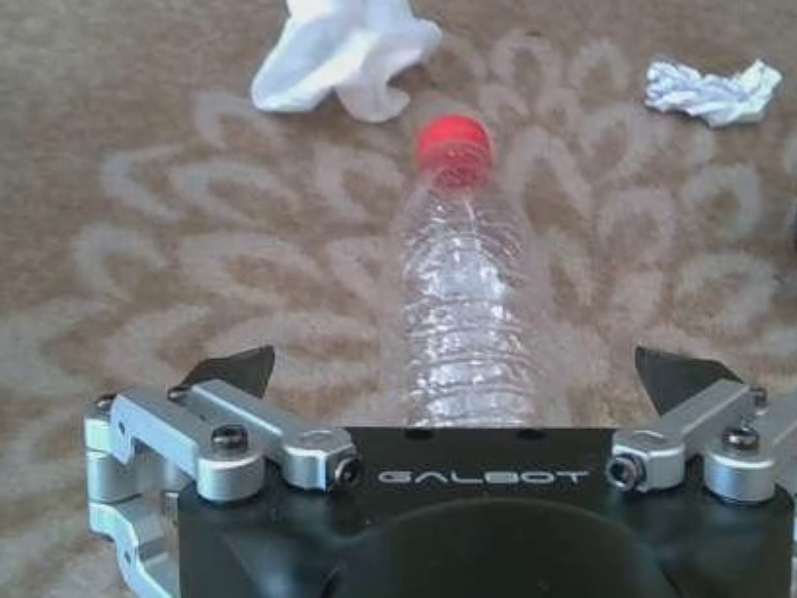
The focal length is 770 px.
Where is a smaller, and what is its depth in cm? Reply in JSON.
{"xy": [712, 90], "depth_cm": 40.1}
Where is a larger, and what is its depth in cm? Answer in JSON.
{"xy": [336, 32], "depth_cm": 37.6}
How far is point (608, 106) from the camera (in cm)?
41.5
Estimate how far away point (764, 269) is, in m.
0.344
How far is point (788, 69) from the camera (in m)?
0.450
